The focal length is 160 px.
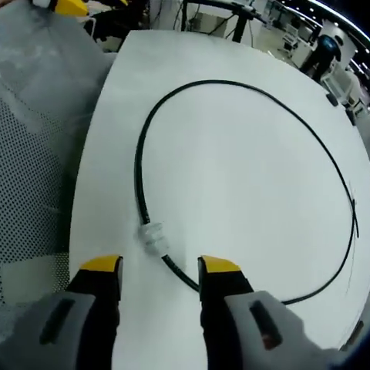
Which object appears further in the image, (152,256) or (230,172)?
(230,172)

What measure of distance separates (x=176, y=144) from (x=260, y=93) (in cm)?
21.3

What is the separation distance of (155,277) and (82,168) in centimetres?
13.7

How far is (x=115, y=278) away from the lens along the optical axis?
0.243ft

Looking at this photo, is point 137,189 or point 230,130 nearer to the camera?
point 137,189

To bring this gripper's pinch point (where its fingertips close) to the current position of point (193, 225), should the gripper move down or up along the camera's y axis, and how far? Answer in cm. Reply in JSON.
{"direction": "up", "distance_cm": 2.4}

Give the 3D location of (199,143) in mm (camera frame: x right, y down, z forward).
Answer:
(18, -48, 185)

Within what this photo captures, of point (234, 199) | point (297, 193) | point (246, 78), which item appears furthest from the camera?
point (246, 78)

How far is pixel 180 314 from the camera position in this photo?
0.124m

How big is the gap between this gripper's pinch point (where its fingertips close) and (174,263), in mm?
16

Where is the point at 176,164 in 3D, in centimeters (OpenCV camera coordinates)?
(-0.8, -2.2, 17.1)

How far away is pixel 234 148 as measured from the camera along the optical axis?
193 millimetres

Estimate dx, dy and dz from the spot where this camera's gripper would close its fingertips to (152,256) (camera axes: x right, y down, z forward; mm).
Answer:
(-16, 3, 14)

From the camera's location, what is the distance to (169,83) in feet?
0.702

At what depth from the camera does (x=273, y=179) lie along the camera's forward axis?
19.0 cm

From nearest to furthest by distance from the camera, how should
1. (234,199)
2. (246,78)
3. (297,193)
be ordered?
1. (234,199)
2. (297,193)
3. (246,78)

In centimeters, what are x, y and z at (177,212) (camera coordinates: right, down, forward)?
(-0.7, 2.6, 15.6)

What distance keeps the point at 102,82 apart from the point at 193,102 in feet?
0.531

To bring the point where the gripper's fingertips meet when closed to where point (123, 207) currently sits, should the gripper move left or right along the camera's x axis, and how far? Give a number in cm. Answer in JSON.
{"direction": "left", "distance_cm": 4.6}

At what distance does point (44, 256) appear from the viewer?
113 mm

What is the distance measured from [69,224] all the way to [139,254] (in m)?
0.084

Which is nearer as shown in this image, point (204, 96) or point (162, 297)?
point (162, 297)

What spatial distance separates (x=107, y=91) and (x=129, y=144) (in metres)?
0.109

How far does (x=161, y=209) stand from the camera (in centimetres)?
15.4

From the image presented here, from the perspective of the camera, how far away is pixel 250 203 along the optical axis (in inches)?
6.81

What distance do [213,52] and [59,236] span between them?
0.440 meters

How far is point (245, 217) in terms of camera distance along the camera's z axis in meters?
0.167
